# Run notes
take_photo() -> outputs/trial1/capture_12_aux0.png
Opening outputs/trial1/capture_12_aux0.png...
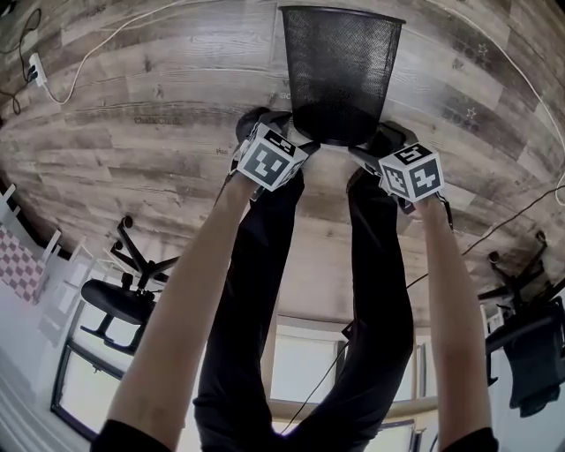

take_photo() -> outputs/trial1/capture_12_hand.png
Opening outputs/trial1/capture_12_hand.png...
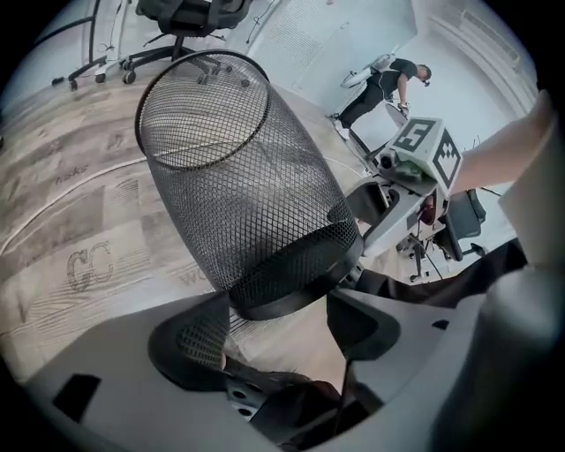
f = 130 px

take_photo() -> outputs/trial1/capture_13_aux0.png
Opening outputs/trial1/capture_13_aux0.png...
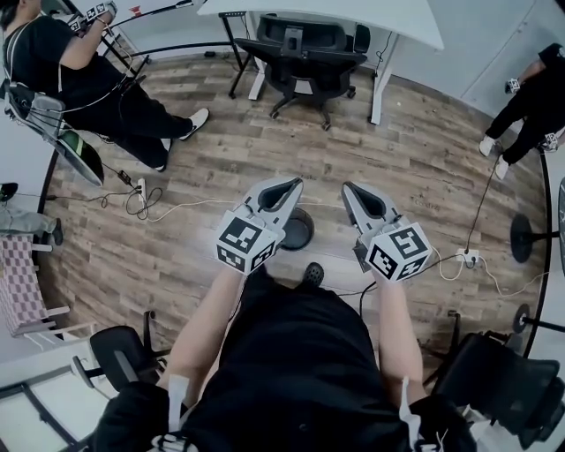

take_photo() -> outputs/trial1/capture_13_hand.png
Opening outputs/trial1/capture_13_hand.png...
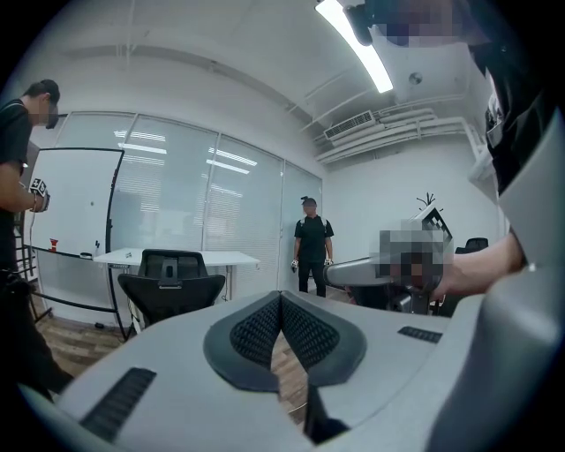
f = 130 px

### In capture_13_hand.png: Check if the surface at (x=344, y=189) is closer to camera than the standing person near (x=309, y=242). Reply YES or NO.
NO.

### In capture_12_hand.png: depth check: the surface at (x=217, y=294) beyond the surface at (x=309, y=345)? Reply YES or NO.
NO.

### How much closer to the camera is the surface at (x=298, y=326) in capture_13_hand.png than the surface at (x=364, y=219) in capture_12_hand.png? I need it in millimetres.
131 millimeters.

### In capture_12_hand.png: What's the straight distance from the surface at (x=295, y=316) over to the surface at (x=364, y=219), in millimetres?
232 millimeters.

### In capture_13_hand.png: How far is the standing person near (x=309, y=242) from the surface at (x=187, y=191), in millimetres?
1638 millimeters.

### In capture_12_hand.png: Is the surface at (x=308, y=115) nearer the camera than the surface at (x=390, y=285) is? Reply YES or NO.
NO.

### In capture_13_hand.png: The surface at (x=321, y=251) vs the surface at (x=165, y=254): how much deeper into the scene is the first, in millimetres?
1340 millimeters.

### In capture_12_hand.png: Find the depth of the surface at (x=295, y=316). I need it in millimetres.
240 millimeters.

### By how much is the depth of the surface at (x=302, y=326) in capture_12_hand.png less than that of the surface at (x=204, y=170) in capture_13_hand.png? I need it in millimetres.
1086 millimeters.

